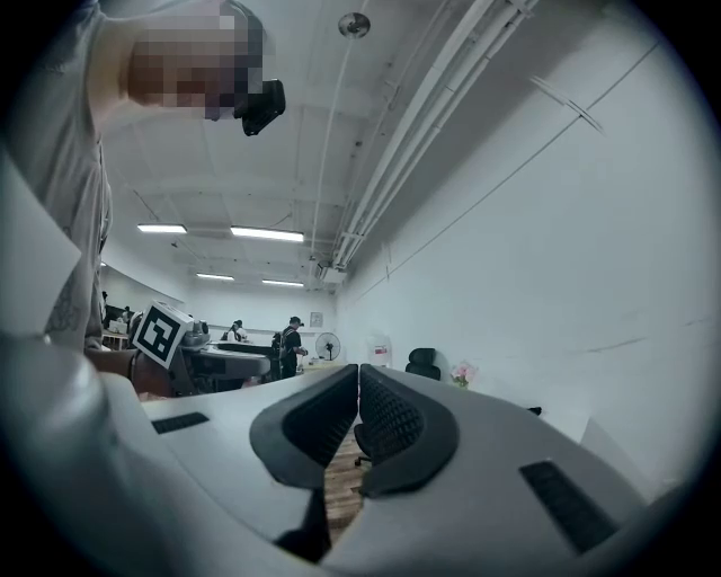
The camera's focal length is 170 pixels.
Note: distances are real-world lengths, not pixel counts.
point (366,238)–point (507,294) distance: 3.07 m
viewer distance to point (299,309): 5.86 m
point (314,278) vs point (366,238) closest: Point (366,238)
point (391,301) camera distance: 2.36 m
